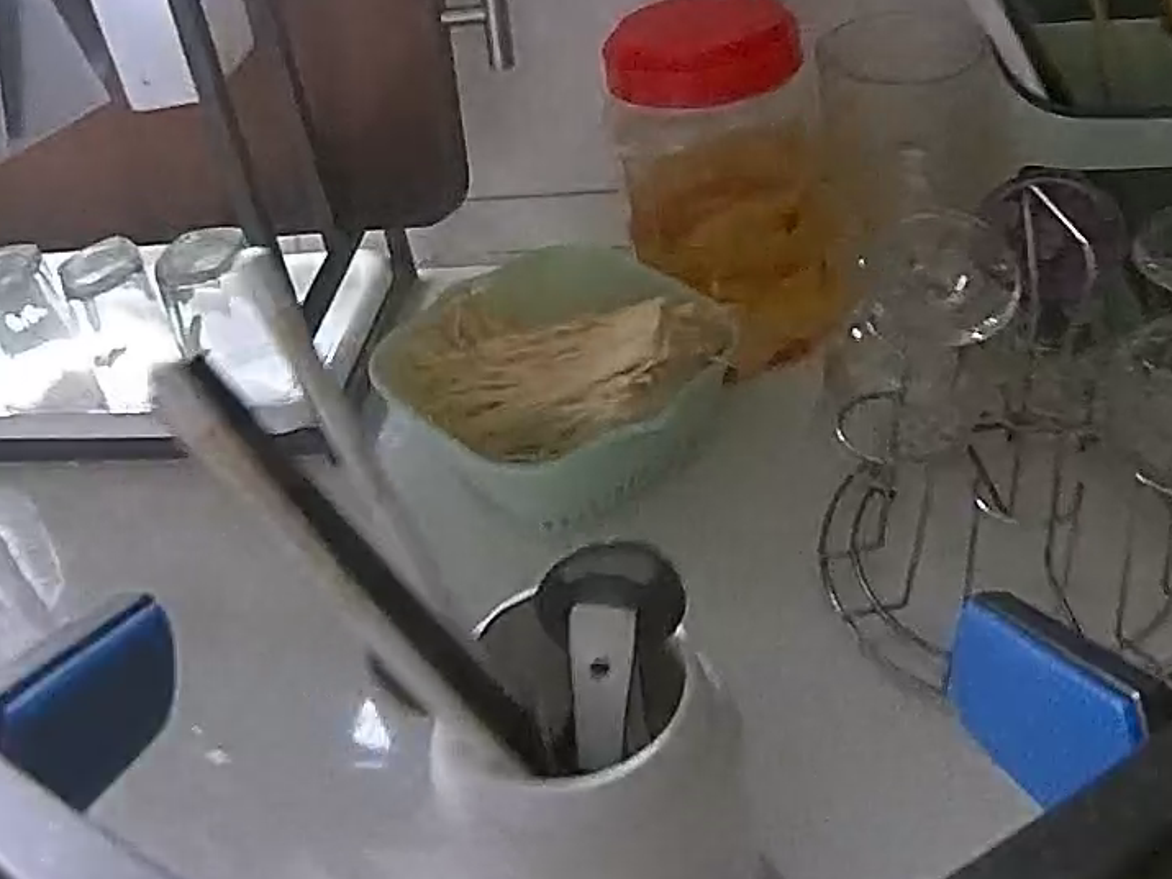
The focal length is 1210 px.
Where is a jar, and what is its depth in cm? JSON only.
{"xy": [717, 163], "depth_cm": 54.9}
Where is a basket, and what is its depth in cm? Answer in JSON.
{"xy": [554, 391], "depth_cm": 50.5}
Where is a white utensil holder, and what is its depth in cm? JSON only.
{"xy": [626, 810], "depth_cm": 28.2}
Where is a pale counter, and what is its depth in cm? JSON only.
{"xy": [284, 742], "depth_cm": 45.0}
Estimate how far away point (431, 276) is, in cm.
72.3
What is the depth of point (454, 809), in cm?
29.7
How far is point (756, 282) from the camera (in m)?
0.575
